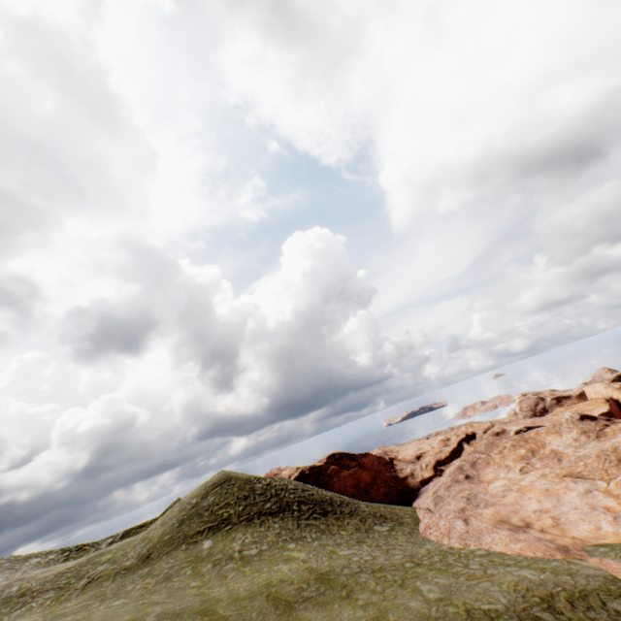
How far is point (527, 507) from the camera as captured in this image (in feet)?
82.6

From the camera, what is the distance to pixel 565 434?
136 ft

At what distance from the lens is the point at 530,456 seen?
1537 inches

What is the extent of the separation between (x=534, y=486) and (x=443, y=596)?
789 inches

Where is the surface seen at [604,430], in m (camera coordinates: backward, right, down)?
(-39.00, 36.87, 15.05)

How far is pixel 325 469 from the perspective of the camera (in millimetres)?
45562

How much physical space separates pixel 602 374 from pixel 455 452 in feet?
157

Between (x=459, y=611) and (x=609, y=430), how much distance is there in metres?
40.6

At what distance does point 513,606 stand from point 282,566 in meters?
13.5

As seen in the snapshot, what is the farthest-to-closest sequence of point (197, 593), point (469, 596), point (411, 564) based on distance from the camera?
point (411, 564)
point (197, 593)
point (469, 596)

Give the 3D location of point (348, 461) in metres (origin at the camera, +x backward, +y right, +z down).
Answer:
(-48.16, 5.94, 23.40)

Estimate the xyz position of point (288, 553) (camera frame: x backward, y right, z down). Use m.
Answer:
(-22.92, -1.61, 17.94)

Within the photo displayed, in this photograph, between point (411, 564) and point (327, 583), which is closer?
point (327, 583)

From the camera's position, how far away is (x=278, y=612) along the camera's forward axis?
14344mm

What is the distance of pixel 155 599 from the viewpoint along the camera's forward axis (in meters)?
18.2

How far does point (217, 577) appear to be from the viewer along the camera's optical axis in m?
20.3

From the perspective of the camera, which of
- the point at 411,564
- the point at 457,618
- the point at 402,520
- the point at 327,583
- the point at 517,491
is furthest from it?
the point at 402,520

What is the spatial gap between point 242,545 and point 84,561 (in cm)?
1502

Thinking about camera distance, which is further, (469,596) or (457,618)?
(469,596)

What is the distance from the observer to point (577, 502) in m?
23.7

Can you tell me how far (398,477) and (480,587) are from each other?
39.5 metres

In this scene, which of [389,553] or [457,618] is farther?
[389,553]

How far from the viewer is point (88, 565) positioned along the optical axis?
26641mm
